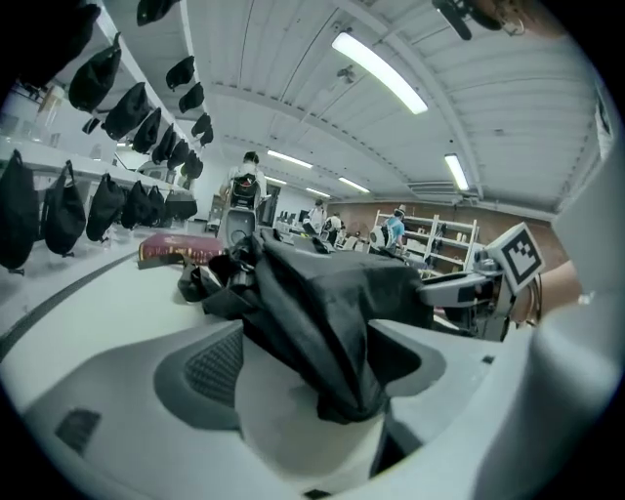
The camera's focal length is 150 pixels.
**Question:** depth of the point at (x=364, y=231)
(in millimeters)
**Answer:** around 4785 millimeters

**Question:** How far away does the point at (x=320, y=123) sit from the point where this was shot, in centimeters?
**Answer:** around 221.5 centimeters

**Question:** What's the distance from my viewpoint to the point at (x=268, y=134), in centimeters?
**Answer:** around 294.7 centimeters

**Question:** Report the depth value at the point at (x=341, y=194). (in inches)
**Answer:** around 227.0 inches

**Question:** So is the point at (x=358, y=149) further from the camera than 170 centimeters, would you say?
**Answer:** yes

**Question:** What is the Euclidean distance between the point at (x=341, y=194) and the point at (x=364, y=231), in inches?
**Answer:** around 79.1 inches

